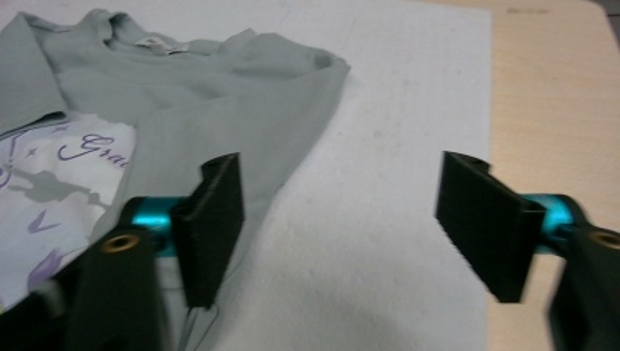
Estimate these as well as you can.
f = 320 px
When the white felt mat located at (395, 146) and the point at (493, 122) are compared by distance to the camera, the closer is the white felt mat located at (395, 146).
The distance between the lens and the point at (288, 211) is 18.9 cm.
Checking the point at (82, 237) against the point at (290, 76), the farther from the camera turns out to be the point at (290, 76).
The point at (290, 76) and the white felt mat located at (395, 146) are 11.0 cm apart.
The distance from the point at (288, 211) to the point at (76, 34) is 31.8 cm.
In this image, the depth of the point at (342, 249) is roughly 17.3 cm.
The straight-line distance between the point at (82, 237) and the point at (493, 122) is 29.4 cm.
